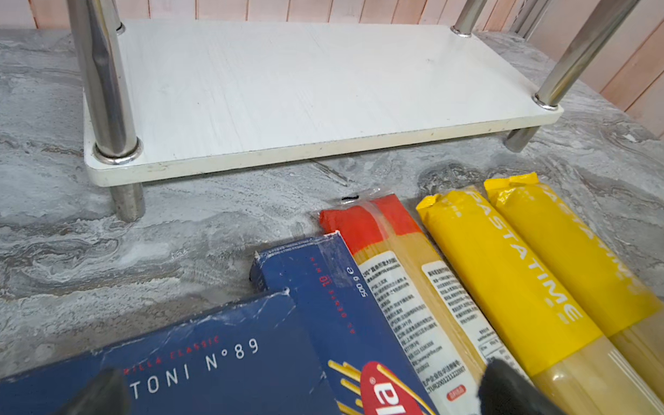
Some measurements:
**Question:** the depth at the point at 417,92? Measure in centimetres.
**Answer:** Roughly 38.5 centimetres.

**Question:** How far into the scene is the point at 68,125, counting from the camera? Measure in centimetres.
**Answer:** The depth is 31.8 centimetres.

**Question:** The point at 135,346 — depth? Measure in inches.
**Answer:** The point at 135,346 sits about 6.6 inches away.

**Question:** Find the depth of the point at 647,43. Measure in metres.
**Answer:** The camera is 0.666 metres from the point at 647,43.

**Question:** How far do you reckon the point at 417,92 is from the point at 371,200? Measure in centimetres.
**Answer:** Around 13.6 centimetres, point to point.

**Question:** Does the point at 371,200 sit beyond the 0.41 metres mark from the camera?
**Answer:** no

